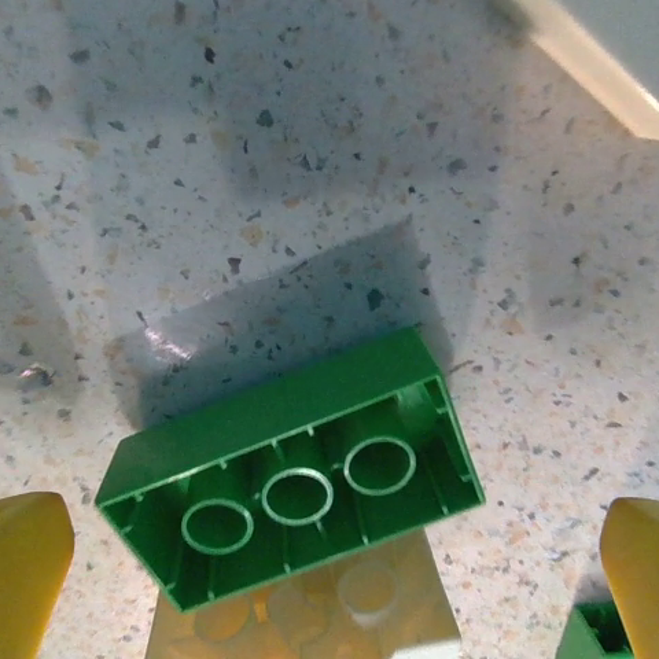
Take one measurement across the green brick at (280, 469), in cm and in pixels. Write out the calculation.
Actual span ~ 3.6 cm
Edges: (250, 389), (316, 565)
Apparent span = sqrt((316 - 250)**2 + (565 - 389)**2) = 188 px
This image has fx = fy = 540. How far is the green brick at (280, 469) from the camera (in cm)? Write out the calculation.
Depth = focal length * actual span / apparent span = 540 * 3.6 / 188 = 10.3 cm
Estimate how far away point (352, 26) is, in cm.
8.6
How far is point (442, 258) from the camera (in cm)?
10.3
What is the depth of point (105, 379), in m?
0.11
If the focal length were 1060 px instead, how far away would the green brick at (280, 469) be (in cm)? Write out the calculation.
Depth = focal length * actual span / apparent span = 1060 * 3.6 / 188 = 20.3 cm
